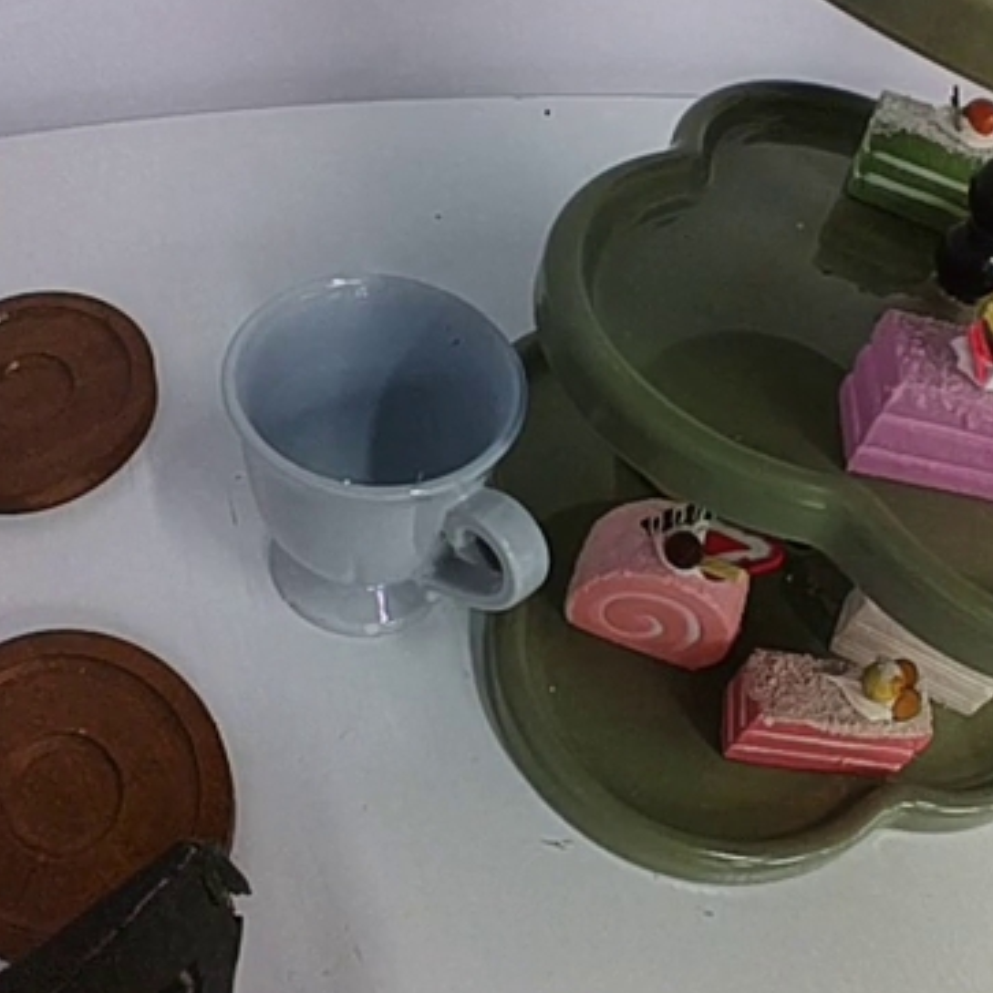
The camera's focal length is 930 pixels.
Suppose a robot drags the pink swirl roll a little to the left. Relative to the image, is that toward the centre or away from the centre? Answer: Toward the centre
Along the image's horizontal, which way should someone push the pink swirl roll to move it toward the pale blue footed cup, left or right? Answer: Left
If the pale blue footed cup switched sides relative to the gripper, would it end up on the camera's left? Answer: No
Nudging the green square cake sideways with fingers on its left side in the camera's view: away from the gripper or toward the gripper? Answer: Away from the gripper
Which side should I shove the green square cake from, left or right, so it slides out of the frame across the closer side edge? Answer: Left
